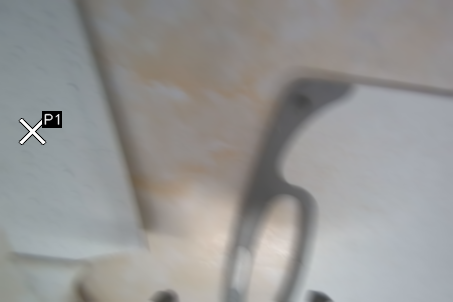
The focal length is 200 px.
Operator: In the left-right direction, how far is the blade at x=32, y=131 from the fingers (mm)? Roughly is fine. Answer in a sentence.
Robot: In the left-right direction, the blade at x=32, y=131 is displaced from the claw by 89 millimeters left.
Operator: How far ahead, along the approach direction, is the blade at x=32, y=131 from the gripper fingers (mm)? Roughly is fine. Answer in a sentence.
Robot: The gripper's remaining advance to be level with the blade at x=32, y=131 is 27 millimeters.
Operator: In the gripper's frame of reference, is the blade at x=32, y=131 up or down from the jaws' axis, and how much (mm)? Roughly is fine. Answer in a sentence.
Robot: The gripper's vertical error to the blade at x=32, y=131, expressed in its own frame, is 65 millimeters up.
